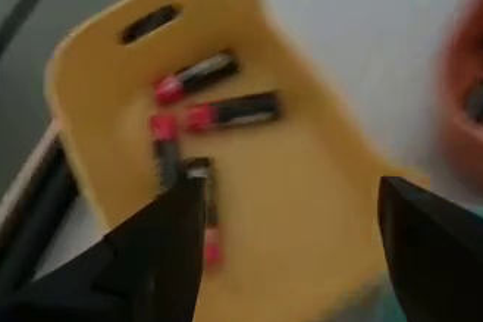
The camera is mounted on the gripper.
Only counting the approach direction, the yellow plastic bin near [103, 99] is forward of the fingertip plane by 12.4 centimeters.
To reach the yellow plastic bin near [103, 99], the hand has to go left.
